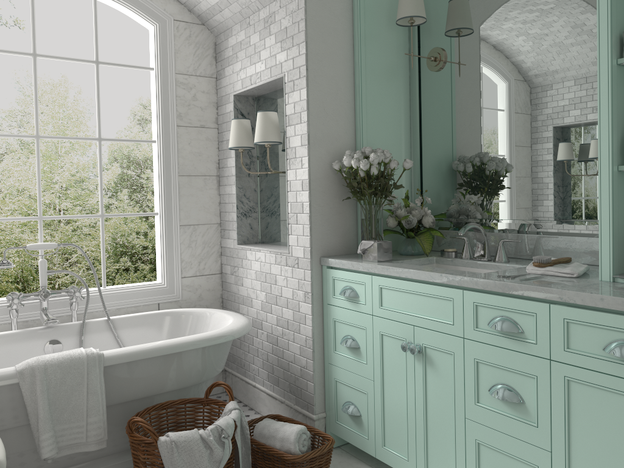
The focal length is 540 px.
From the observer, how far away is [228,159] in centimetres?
400

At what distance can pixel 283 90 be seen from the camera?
3696mm

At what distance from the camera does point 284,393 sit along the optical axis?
3457mm

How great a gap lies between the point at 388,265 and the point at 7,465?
204 centimetres

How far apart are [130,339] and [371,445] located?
5.41ft

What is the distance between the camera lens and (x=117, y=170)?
868cm

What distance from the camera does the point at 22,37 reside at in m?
7.89

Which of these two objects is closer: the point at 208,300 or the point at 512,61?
the point at 512,61

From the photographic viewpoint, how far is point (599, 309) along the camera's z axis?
1.91 metres

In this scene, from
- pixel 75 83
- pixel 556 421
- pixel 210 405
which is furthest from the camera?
pixel 75 83

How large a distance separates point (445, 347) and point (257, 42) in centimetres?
231

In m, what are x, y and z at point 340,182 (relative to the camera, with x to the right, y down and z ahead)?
(0.18, -0.18, 3.30)

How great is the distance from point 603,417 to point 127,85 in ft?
27.7

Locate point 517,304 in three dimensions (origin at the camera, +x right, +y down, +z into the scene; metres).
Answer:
(0.81, 0.37, 2.13)

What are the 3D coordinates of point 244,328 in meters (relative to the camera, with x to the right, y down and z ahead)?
(-0.40, 0.69, 3.18)

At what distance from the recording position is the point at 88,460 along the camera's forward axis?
9.11 feet

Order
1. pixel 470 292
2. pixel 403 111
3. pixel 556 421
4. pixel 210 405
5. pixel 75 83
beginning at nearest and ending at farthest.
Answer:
pixel 556 421, pixel 470 292, pixel 210 405, pixel 403 111, pixel 75 83

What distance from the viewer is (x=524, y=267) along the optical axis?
2.58 metres

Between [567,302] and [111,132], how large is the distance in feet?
26.1

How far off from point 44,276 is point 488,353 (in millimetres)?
2597

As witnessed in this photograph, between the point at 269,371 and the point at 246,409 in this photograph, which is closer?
the point at 269,371

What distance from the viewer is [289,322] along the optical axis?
338 centimetres

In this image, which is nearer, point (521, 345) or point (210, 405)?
point (521, 345)
